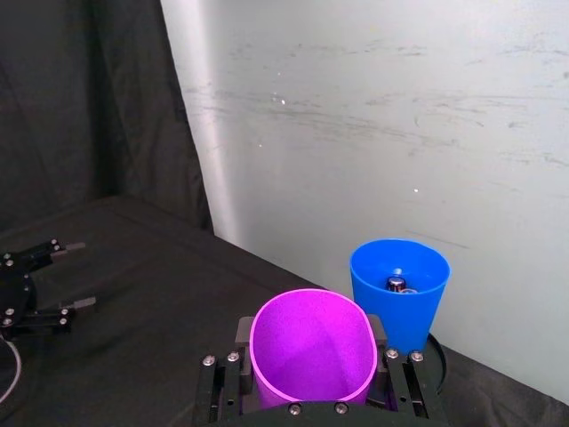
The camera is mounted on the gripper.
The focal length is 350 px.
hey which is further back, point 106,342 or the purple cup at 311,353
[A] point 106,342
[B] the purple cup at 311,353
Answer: [A]
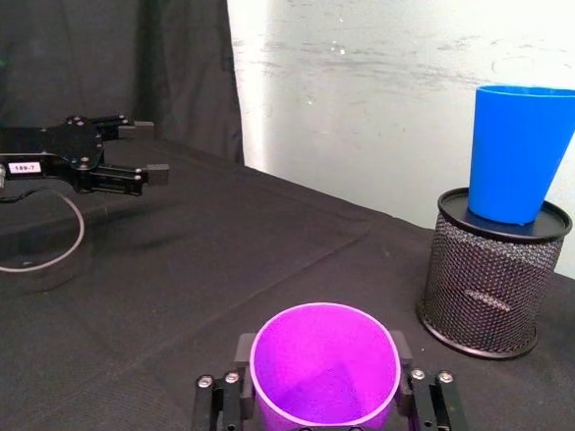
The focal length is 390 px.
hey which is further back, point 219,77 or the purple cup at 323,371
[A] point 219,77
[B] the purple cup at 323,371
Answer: [A]
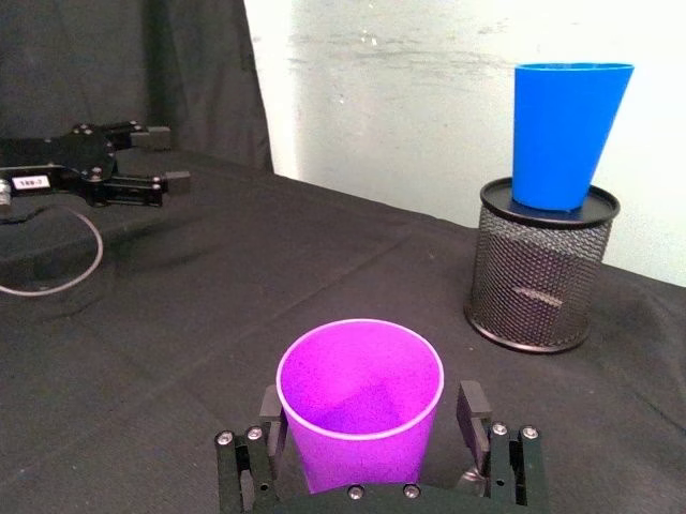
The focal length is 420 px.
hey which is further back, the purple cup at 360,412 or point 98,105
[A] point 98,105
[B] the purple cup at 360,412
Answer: [A]
